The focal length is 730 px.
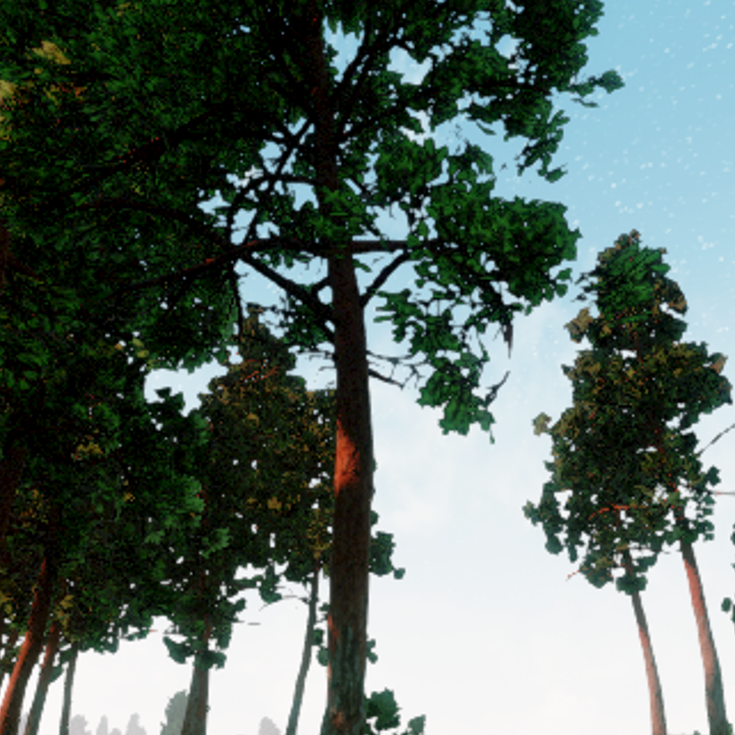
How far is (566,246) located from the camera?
7.77 metres

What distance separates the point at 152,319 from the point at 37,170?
2.75 metres

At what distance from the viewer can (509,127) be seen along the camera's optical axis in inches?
481

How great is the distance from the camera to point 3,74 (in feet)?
30.9

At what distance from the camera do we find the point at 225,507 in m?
45.2

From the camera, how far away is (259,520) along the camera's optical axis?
4531cm

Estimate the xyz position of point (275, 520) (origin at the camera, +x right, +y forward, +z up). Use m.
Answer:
(-4.67, 40.96, -8.63)

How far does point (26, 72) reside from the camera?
31.6 ft

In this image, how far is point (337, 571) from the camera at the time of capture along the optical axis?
8801 millimetres

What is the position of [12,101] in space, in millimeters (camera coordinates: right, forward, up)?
(-4637, 11133, 3508)

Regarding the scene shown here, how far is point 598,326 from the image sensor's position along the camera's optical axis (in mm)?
40772

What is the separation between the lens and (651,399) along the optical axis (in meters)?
33.8

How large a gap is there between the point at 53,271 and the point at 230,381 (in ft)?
125

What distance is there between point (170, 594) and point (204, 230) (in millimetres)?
15855

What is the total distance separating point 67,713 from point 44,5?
4319 centimetres

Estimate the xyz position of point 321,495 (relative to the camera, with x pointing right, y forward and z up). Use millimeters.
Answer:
(-2170, 40583, -7215)

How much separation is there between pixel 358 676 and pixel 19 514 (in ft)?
135

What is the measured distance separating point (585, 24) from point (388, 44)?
298 cm

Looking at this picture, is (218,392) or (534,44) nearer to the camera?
(534,44)
